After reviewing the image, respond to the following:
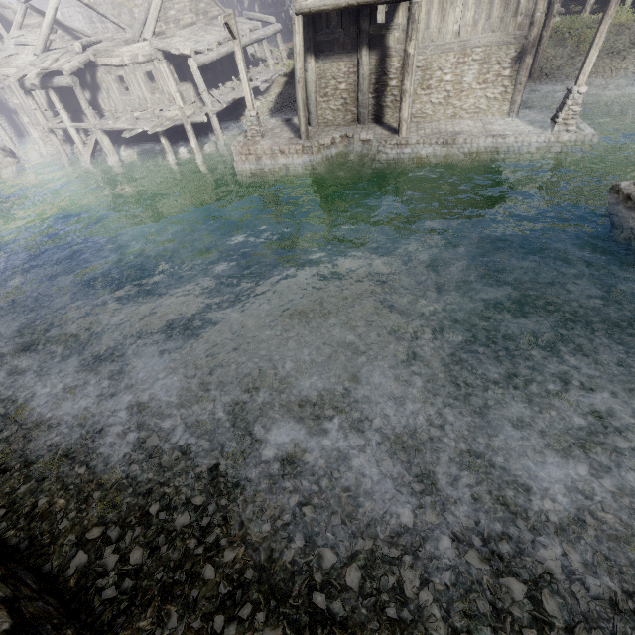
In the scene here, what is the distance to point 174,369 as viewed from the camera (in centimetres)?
802

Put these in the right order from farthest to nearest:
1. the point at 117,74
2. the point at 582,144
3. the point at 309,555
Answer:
1. the point at 117,74
2. the point at 582,144
3. the point at 309,555

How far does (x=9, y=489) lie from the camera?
18.8 feet

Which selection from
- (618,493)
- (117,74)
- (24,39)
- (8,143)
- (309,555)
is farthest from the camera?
(8,143)

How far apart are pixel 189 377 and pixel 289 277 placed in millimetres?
4492

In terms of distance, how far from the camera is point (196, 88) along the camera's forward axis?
66.0 feet

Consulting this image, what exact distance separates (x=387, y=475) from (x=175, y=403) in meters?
4.77

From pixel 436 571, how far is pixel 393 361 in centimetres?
396

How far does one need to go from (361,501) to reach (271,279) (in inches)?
283

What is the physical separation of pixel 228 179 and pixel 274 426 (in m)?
15.1

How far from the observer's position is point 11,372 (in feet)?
27.9

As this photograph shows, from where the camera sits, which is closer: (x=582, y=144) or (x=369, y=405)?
(x=369, y=405)

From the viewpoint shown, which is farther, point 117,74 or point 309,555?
point 117,74

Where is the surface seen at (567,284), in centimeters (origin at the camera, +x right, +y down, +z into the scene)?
(681, -91, 866)

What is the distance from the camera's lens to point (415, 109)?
15773 millimetres

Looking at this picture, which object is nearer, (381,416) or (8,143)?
(381,416)

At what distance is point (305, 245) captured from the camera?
11797 millimetres

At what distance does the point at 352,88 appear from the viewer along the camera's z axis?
615 inches

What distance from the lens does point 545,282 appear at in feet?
29.0

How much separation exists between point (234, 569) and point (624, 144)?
65.1ft

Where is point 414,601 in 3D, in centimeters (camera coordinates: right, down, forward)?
(124, 363, 406)

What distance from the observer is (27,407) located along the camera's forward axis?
735 cm

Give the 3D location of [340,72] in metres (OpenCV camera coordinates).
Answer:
(1.12, -11.74, 15.24)
